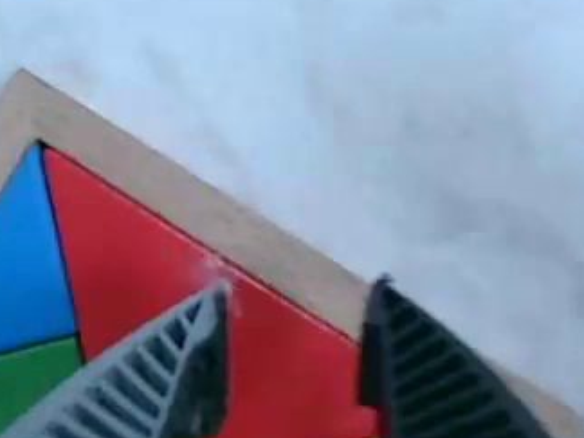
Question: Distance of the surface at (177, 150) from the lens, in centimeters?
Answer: 16 cm

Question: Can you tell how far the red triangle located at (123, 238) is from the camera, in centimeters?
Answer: 15 cm

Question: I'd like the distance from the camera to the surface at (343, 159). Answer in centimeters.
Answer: 16 cm

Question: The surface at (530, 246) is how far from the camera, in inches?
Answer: 6 in

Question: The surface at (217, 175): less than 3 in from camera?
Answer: nope

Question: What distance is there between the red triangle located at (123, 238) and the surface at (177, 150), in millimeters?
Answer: 21 mm

